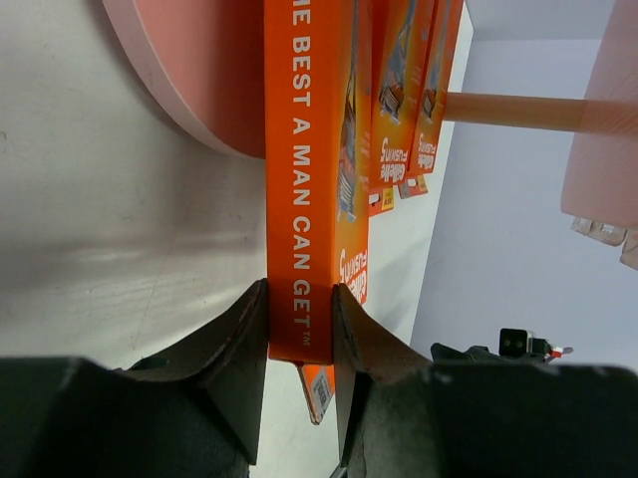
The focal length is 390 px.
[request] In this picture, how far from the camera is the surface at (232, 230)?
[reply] 234 millimeters from the camera.
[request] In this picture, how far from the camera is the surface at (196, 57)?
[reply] 148 millimeters from the camera.
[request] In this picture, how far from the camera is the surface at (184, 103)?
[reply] 148 millimeters from the camera.
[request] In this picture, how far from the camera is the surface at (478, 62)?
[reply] 768 millimeters from the camera.
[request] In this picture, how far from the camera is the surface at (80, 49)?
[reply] 137 millimeters from the camera.
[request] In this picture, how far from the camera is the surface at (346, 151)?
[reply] 151 millimeters from the camera.
